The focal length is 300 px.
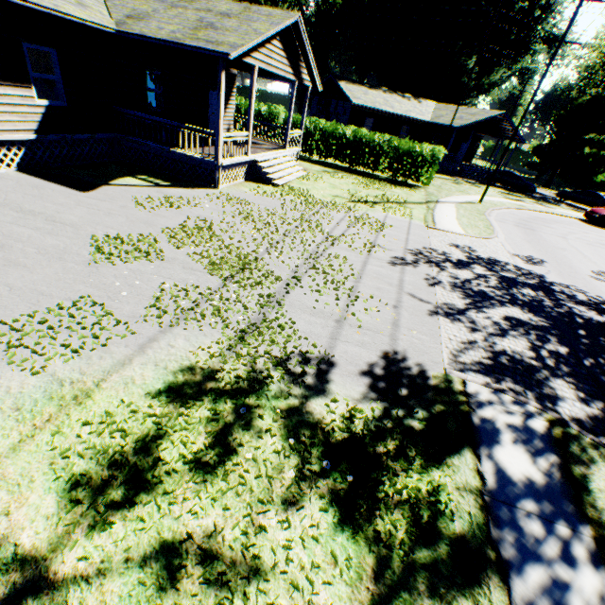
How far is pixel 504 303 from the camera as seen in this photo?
845 centimetres

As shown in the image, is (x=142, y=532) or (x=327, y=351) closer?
(x=142, y=532)

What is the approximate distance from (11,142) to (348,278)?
11.6m

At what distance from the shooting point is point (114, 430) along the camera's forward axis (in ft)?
11.8

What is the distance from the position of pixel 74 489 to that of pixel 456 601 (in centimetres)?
393

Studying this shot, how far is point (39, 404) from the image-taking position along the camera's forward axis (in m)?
3.73

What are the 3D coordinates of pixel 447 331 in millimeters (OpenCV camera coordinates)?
(3292, 654, 6863)

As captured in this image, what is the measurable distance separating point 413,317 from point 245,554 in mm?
5673

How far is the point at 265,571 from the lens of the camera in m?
2.83

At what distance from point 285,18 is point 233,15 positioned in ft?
6.97

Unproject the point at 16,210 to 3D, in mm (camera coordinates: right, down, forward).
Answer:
(-7356, -2371, 7781)

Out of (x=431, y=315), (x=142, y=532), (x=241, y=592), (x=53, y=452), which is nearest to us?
(x=241, y=592)

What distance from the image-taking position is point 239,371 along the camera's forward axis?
15.6 ft

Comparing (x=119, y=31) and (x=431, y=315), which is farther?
(x=119, y=31)

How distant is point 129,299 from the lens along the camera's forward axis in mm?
5707

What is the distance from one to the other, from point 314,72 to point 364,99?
1760 centimetres

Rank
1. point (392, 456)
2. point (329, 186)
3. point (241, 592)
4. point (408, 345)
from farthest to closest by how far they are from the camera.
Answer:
point (329, 186) → point (408, 345) → point (392, 456) → point (241, 592)

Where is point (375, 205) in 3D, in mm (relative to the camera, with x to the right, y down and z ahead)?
(3746, -4955, 15469)

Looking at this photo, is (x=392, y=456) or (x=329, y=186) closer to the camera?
(x=392, y=456)

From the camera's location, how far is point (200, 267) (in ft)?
23.5

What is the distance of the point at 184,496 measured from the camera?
10.4ft

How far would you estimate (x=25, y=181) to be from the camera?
9.49 m

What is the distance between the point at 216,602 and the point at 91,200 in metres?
10.4
